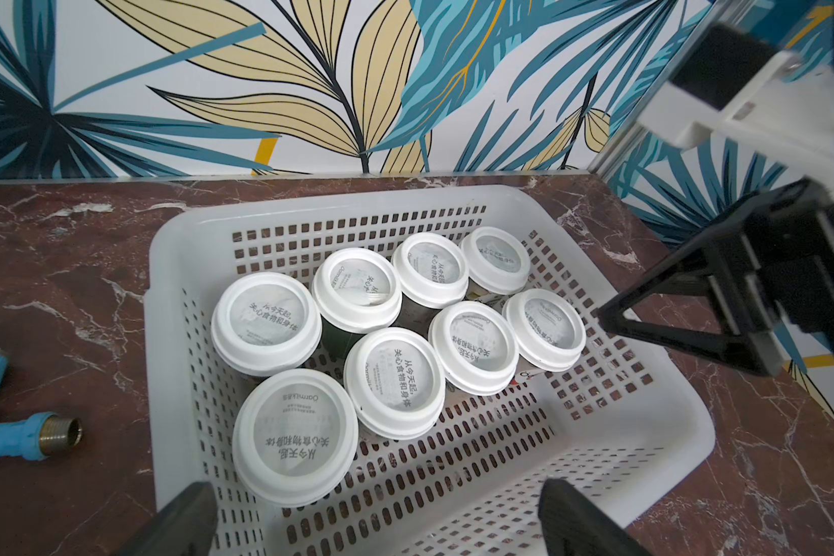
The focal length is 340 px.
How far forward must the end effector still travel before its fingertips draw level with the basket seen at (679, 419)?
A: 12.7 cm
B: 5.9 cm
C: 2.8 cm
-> A: 12.7 cm
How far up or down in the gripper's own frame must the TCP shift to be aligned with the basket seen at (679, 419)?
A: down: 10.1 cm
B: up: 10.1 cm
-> A: down: 10.1 cm
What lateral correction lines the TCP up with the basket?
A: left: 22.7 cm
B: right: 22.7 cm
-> B: right: 22.7 cm
